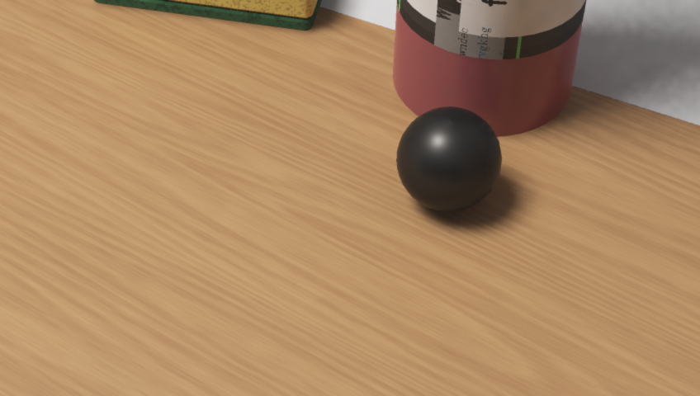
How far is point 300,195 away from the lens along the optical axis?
0.55 m

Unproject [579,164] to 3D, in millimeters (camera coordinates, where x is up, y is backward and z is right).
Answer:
(13, -570, 92)

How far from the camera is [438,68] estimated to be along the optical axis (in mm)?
565

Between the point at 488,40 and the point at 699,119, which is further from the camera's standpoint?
the point at 699,119

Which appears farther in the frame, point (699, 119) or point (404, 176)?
point (699, 119)

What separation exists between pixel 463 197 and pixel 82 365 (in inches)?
5.92

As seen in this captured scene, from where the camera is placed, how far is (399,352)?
1.634 ft

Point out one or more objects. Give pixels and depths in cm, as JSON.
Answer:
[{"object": "ball", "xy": [449, 159], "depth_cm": 52.1}]

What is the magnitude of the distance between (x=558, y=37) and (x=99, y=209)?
0.621 ft

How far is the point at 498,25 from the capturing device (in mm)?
541

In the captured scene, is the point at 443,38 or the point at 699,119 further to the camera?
the point at 699,119

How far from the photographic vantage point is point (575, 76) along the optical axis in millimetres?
610

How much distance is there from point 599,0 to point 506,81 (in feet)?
0.37

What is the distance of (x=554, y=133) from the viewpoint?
0.58 metres

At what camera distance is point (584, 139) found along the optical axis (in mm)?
581

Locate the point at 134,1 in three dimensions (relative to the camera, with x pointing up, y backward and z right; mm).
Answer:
(87, -634, -95)

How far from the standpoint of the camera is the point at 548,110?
583mm

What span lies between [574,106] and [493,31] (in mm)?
70
